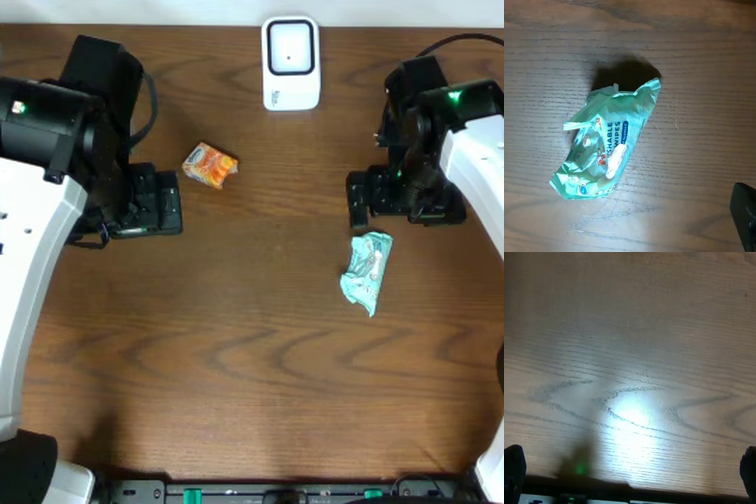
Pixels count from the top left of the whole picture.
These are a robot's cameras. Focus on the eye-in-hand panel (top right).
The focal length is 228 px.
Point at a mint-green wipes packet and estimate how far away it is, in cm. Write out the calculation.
Position in the image: (605, 143)
Endpoints: (570, 119), (634, 149)
Span in the image = sqrt((634 - 570)^2 + (149 - 119)^2) = 71 px
Real span ≈ 5.3 cm
Depth = focal length * real span / span in the image = 228 * 5.3 / 71 = 17.0 cm
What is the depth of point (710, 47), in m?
0.169
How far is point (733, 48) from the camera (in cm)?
16.8
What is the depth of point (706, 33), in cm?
16.5
